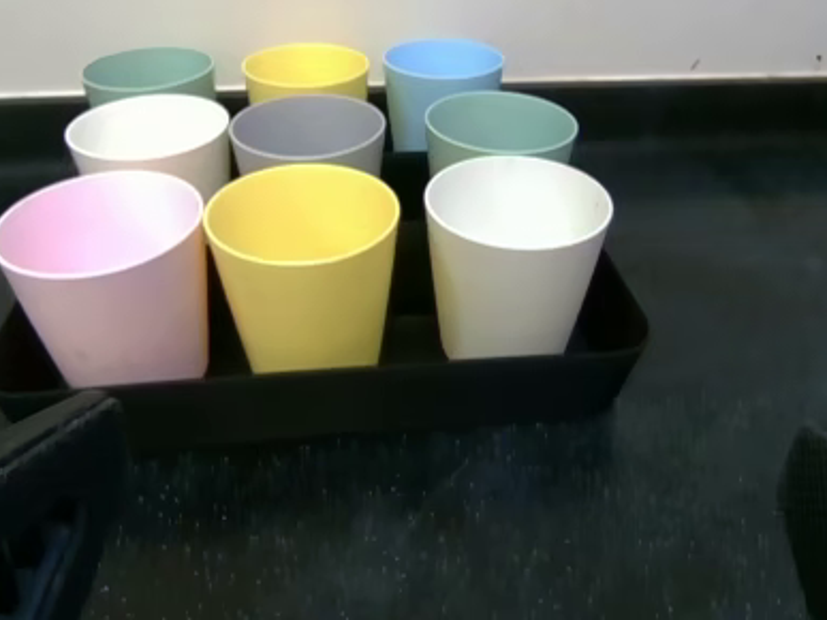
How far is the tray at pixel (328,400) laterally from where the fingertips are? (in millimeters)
Left by 46 millimeters.

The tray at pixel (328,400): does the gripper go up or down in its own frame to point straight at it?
Down.

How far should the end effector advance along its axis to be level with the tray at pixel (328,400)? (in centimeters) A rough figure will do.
15 centimeters.

